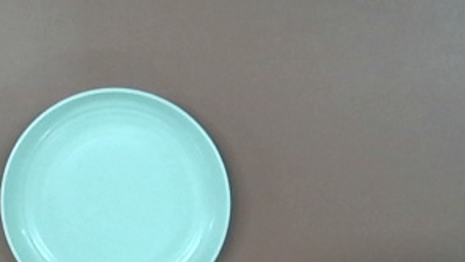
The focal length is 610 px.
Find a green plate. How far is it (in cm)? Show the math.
Position in the image: (114, 199)
Opposite edges: (0, 202), (230, 202)
Span in the image = 230 - 0 = 230 px
Actual span ≈ 19.9 cm
Distance = focal length × actual span / span in the image = 610 × 19.9 / 230 = 52.8 cm
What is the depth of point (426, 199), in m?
0.55
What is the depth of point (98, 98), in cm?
52.0
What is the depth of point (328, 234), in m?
0.55
